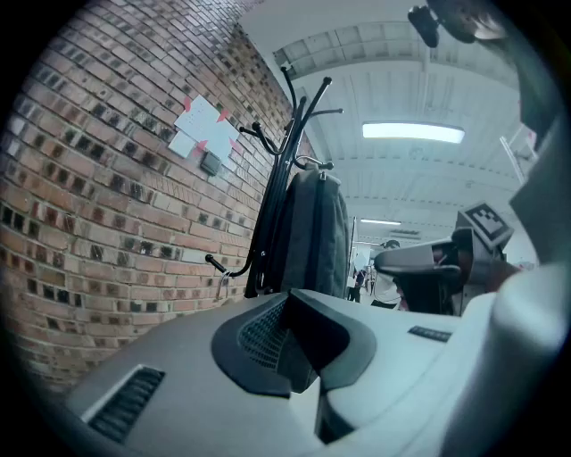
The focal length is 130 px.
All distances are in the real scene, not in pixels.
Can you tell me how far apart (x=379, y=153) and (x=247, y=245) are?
2369 millimetres

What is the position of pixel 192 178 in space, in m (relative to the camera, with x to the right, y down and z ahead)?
(-0.405, -0.214, 0.488)

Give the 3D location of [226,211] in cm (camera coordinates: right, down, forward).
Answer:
(-31.7, -8.8, 66.4)

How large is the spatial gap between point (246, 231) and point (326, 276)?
2.317 feet

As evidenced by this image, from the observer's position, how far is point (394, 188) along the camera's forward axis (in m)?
2.373

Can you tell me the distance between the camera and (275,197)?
332 mm

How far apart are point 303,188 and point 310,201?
27 millimetres

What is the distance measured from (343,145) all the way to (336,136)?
0.206 metres

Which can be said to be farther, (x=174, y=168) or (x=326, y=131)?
(x=326, y=131)

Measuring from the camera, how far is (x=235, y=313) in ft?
0.231

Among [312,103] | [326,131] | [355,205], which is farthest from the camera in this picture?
[355,205]

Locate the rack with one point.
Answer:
[273, 223]

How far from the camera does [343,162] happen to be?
2.159 meters

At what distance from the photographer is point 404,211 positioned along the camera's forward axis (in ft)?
9.317

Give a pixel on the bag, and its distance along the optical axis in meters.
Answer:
[317,240], 0.184 meters

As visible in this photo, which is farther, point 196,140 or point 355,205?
point 355,205

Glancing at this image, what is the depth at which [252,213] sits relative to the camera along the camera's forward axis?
2.736 ft

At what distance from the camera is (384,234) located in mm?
3610

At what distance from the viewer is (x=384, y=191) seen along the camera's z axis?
2564 millimetres
